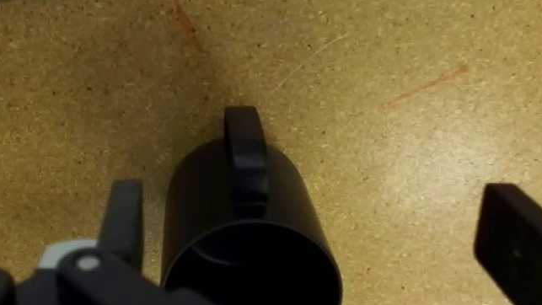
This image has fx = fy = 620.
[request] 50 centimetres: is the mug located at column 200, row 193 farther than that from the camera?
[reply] Nope
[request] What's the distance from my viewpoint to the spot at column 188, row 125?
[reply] Looks like 34.7 centimetres.
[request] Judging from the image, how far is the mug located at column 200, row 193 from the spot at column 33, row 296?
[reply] About 17.9 centimetres.
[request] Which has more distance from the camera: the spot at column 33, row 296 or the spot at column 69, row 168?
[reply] Probably the spot at column 69, row 168.
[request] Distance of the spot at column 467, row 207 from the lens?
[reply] 39.5 centimetres.
